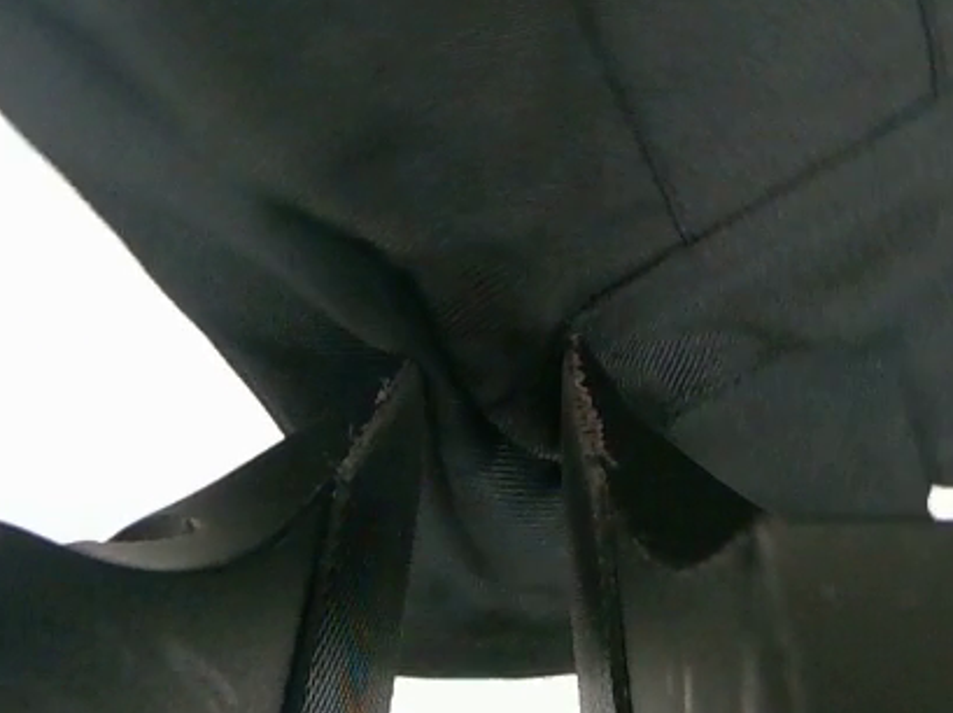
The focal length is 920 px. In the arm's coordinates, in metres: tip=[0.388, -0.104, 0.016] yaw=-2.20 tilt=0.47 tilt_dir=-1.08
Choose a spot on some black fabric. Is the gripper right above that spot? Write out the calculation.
Black fabric: at (788, 40)
Going straight down, the gripper lands at: (489, 348)
Offset right in the picture ≈ 0.045 m
Offset up in the picture ≈ 0.048 m
Picture right, in the arm's axes = (cos(yaw), sin(yaw)) = (cos(-2.20), sin(-2.20)) = (-0.589, -0.808)
Picture up, in the arm's axes = (-sin(yaw), cos(yaw)) = (0.808, -0.589)
Move = offset right × picture right + offset up × picture up = 0.045 × (-0.589, -0.808) + 0.048 × (0.808, -0.589) = (0.012, -0.065) m
Goal = tip + move = (0.388, -0.104) + (0.012, -0.065) = (0.400, -0.169) m
Length of the move = √(0.012² + (-0.065)²) = 0.066 m
Lined up (within 0.02 m)? 0.066 ≥ 0.02, so no
